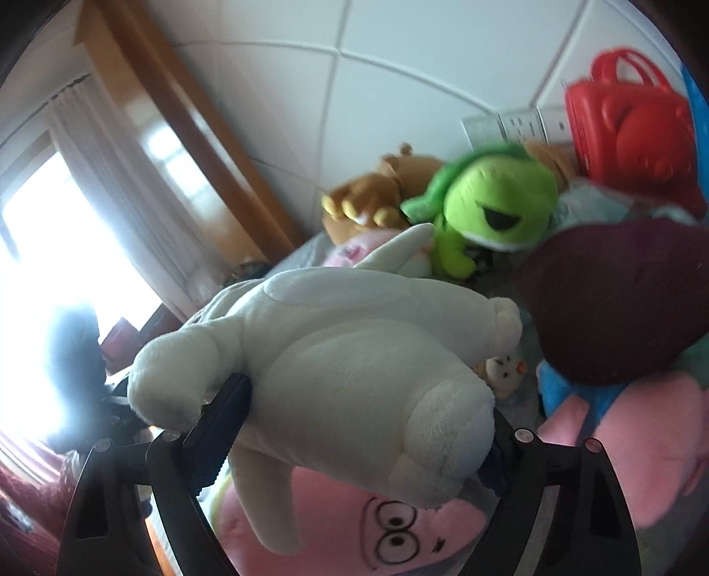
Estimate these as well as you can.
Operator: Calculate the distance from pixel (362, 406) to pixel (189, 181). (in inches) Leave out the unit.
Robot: 40.7
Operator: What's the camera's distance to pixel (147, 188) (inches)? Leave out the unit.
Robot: 47.6
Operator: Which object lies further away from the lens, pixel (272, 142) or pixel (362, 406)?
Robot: pixel (272, 142)
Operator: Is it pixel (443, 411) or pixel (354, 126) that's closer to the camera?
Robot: pixel (443, 411)
